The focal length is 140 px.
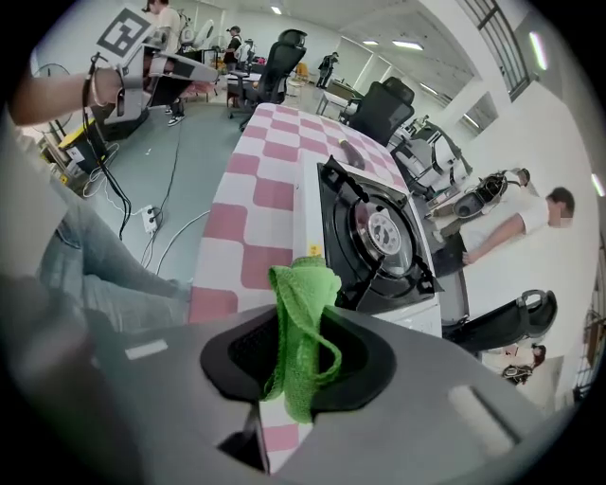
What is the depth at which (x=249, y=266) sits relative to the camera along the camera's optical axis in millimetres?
197

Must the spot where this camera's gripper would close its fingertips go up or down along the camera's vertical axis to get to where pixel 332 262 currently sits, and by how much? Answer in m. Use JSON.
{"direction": "up", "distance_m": 0.026}

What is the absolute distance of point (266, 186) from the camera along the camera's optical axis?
0.259m

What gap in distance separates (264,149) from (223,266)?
0.274 metres

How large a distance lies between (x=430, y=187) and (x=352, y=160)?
2.834m

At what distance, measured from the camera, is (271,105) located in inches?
16.05

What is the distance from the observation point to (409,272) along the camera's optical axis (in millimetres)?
179

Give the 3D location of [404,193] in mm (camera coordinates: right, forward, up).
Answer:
(224, 266, 96)

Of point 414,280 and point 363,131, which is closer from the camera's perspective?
point 414,280

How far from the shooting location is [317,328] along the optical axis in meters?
0.079

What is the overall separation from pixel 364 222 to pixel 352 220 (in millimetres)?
23

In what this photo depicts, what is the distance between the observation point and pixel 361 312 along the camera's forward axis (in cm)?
13.6

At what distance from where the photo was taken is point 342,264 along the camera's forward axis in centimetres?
15.1

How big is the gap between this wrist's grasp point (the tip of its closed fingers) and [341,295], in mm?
57

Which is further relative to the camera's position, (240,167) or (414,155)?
(414,155)

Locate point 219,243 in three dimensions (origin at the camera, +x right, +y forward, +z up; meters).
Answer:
(-0.122, 0.194, -0.009)

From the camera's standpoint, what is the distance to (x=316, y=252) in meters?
0.148

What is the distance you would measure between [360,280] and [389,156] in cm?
64.5

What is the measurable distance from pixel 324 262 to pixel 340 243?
64 millimetres

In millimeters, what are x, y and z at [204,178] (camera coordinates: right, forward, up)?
(-833, 1028, 502)

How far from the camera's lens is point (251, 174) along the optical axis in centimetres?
26.0

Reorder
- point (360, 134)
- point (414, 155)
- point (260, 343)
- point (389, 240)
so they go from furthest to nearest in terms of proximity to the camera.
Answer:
point (414, 155) > point (360, 134) > point (389, 240) > point (260, 343)

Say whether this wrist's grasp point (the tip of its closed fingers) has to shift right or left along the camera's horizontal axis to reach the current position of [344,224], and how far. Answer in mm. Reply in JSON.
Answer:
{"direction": "right", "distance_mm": 60}

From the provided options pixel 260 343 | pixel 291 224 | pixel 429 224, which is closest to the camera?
pixel 260 343

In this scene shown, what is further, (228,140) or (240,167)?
(228,140)

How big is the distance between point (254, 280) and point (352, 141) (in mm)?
557

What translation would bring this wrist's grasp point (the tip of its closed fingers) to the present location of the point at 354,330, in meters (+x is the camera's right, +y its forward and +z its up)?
(0.035, -0.041, 0.004)
